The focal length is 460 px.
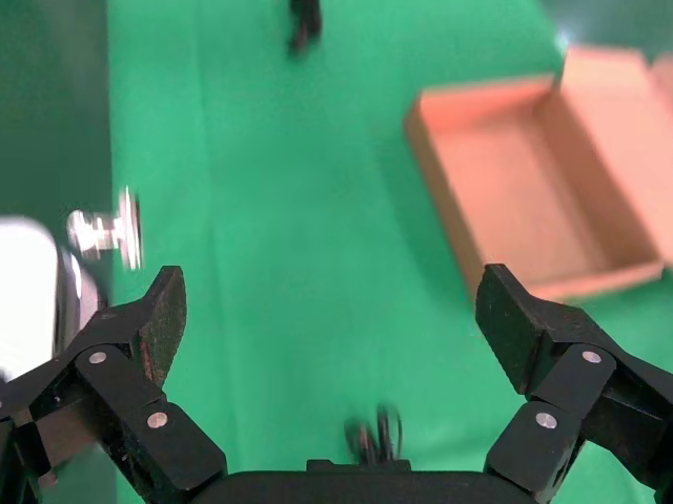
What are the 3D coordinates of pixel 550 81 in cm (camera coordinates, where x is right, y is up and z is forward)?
(24.5, 19.7, 54.5)

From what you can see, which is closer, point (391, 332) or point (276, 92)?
point (391, 332)

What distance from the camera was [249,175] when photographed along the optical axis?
19.09 inches

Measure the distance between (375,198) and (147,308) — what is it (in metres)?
0.399

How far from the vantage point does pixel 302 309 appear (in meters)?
0.434

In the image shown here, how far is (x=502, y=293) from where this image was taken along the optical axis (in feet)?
0.440

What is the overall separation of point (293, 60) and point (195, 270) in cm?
29.7

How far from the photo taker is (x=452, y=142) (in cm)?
54.2

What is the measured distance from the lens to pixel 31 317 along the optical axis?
1.242ft

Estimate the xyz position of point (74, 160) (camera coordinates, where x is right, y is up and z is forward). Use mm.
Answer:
(-274, 96, 459)

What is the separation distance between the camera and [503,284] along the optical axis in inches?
5.27

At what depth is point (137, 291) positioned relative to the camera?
1.362 ft

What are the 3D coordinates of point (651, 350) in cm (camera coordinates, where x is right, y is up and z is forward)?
(31.3, -9.8, 47.6)

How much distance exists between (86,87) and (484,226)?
1.531 feet

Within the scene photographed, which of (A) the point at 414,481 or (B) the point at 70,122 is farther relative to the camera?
(B) the point at 70,122

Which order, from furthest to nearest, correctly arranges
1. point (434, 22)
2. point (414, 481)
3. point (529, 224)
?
point (434, 22) > point (529, 224) > point (414, 481)

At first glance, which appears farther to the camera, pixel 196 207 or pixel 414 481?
pixel 196 207

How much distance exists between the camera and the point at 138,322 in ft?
0.357

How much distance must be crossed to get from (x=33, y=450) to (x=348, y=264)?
38.4 centimetres

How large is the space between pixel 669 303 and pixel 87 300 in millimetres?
583

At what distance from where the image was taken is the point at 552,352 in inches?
4.34

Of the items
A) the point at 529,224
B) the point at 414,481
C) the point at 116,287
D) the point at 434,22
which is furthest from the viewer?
the point at 434,22

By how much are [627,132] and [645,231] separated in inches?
4.88
